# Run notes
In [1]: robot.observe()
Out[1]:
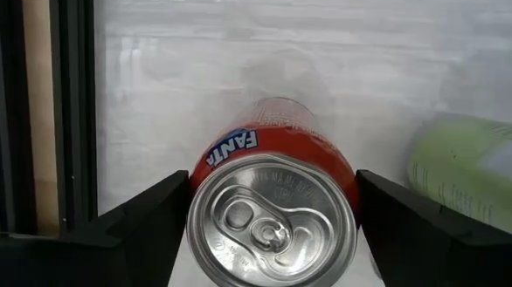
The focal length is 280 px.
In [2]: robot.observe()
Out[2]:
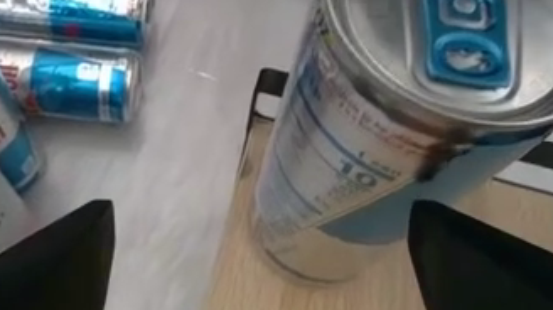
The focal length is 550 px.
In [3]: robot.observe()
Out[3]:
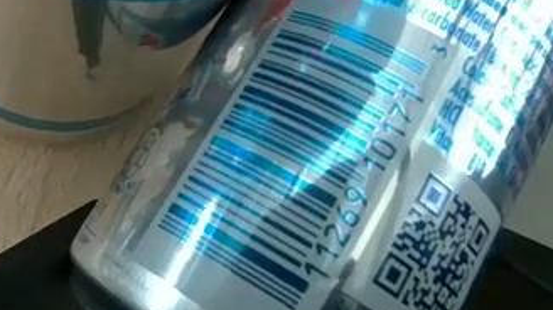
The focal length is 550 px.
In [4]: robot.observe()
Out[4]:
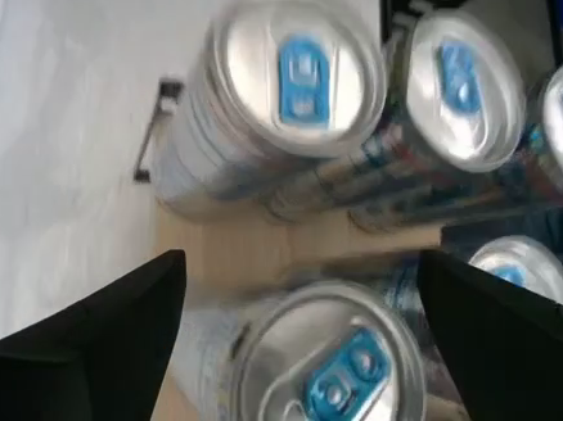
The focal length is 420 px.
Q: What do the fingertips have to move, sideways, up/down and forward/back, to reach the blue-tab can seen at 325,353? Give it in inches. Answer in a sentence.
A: The fingertips need to go 0.2 inches to the right, 0.6 inches down and 0.6 inches back.
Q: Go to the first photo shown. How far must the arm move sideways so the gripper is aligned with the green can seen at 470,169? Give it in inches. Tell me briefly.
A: About 4.1 inches to the right, I think.
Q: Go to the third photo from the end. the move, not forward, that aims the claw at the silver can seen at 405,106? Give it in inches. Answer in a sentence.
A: Translate 1.0 inches to the right and 1.0 inches up.
